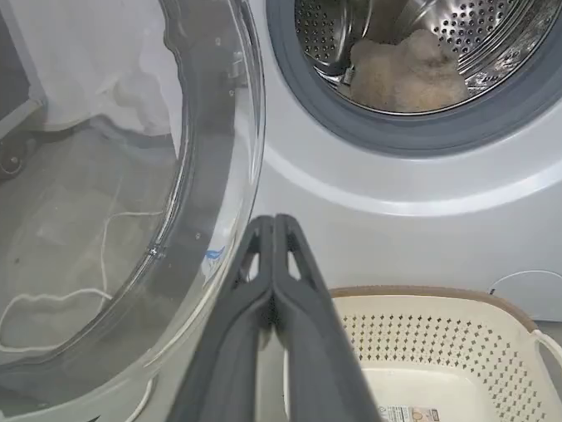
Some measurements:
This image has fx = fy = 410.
the spot at (450, 80) distance from viewpoint - 57.4 centimeters
viewer distance to the white washing machine at pixel (497, 187) - 50.5 centimeters
Euclidean the white washing machine at pixel (497, 187)–the spot at (290, 183) - 26.0 centimeters
foreground pick, the spot at (505, 164) vs the spot at (541, 292) - the spot at (505, 164)
range to the spot at (421, 262) - 58.4 centimeters
3D dist the spot at (505, 164) to the spot at (421, 262) - 17.8 centimeters
the spot at (338, 110) camera range - 47.6 centimeters
